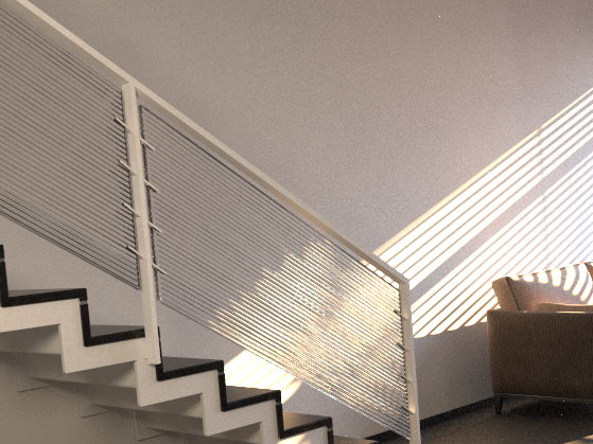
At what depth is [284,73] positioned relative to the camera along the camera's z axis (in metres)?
5.25

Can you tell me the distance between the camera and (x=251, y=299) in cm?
366

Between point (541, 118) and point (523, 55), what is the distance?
489 millimetres

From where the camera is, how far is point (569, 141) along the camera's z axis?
746 centimetres

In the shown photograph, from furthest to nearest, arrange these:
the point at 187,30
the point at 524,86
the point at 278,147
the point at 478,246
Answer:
the point at 524,86, the point at 478,246, the point at 278,147, the point at 187,30

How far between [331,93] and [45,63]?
264 cm

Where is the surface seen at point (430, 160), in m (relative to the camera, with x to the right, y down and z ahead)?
(0.86, -0.39, 6.16)

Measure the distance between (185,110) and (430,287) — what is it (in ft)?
7.20

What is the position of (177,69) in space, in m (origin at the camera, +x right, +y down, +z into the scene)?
(-0.59, -0.75, 4.70)

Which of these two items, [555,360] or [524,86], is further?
[524,86]

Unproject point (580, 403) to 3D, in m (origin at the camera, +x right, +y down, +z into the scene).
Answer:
(1.74, 1.11, 5.75)

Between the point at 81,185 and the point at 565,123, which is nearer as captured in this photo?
the point at 81,185

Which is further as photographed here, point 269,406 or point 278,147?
point 278,147

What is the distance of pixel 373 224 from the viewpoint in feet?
18.8

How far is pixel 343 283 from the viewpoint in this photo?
4.05 m

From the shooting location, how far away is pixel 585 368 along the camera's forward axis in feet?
18.6

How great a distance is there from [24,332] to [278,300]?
1.00 meters

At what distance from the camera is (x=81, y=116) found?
3.16 meters

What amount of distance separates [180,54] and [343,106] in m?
1.21

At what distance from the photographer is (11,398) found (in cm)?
391

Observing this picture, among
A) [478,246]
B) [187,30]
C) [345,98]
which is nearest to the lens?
[187,30]

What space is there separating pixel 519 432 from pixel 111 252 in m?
3.33

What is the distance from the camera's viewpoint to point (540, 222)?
710cm
